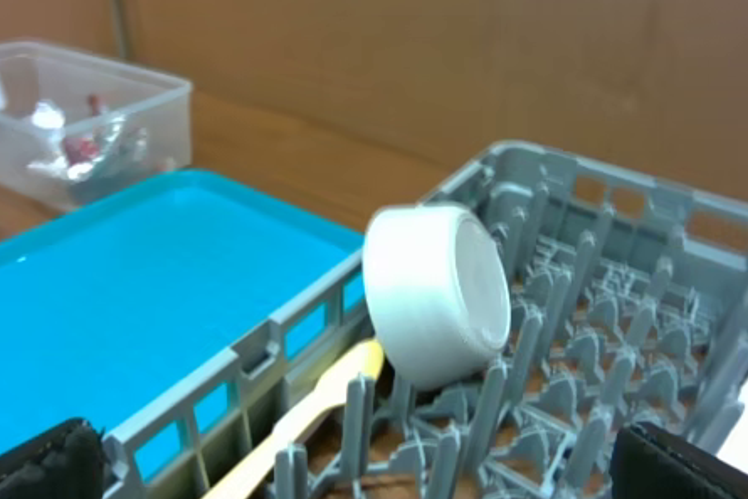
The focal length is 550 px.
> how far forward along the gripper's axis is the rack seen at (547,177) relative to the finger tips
approx. 40.4 centimeters
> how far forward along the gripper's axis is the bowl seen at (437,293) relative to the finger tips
approx. 18.1 centimeters
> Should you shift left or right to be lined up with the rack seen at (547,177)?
right
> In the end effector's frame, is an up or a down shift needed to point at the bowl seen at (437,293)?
down
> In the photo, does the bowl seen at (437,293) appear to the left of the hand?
no
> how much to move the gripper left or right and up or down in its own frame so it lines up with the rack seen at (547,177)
17.0 centimeters to the right, 7.4 centimeters down
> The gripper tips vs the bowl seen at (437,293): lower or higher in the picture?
lower
